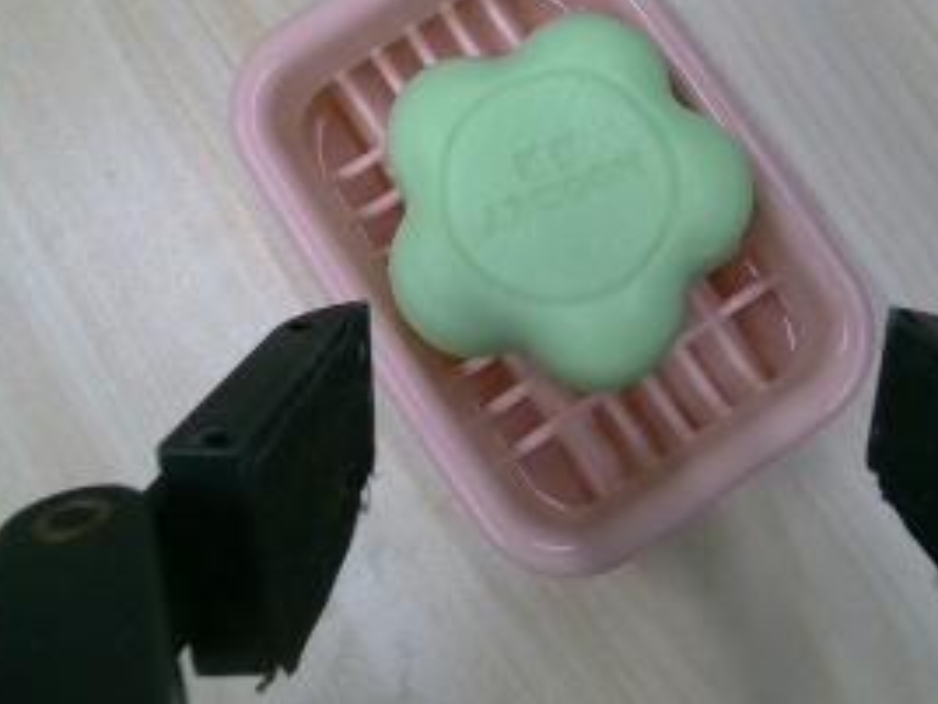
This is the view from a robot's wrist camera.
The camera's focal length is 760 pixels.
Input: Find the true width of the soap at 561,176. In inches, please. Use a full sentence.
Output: Edge to edge, the soap at 561,176 spans 2.3 inches.
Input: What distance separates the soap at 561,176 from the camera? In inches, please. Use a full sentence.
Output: The estimated depth of the soap at 561,176 from the camera is 4.9 inches.
